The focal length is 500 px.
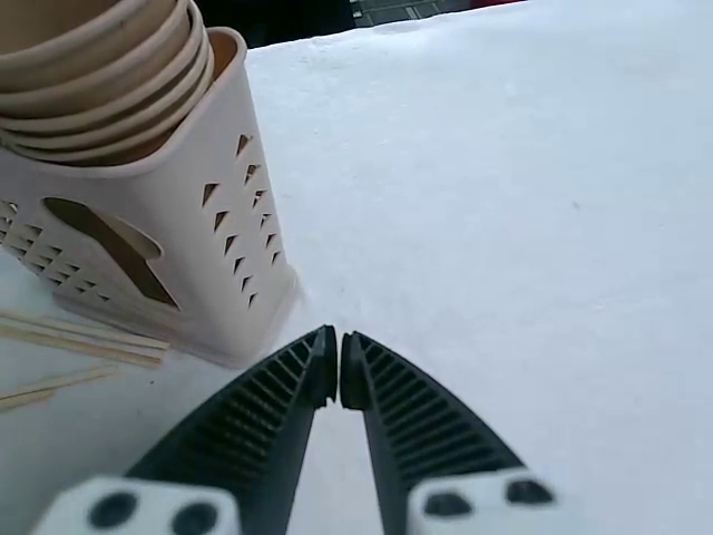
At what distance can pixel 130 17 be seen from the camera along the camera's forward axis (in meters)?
0.128

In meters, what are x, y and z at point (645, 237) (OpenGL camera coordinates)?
(0.180, 0.019, -0.324)

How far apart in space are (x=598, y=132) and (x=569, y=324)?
0.546 feet

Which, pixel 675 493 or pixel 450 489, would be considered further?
pixel 675 493

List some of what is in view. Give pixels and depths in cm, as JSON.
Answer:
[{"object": "basket", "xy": [168, 223], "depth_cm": 16.8}]

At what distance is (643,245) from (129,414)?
318 mm

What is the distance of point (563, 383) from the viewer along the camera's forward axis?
0.273m

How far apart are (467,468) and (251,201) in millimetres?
151

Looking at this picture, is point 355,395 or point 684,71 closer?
point 355,395

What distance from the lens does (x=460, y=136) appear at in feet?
1.223

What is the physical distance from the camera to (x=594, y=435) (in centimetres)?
25.9

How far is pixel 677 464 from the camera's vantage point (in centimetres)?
25.1

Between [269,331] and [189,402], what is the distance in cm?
5.5

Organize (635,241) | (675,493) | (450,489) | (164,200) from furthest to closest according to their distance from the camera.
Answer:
1. (635,241)
2. (675,493)
3. (164,200)
4. (450,489)

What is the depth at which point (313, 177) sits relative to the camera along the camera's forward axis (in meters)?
0.353

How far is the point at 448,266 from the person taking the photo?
1.027ft

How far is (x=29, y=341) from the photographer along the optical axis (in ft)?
0.941

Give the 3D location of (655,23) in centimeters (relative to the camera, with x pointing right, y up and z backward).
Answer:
(25.7, 21.6, -44.5)
